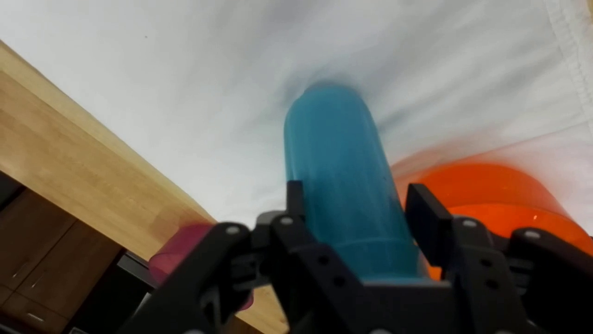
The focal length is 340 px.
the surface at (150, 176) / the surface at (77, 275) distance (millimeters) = 2317
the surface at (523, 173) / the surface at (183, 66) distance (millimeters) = 238
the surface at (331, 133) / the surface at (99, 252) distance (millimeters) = 2607
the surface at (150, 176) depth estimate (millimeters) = 342
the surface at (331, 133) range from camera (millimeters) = 180
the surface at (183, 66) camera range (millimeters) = 234
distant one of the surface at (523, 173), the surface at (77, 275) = surface at (77, 275)
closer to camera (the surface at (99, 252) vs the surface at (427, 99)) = surface at (427, 99)
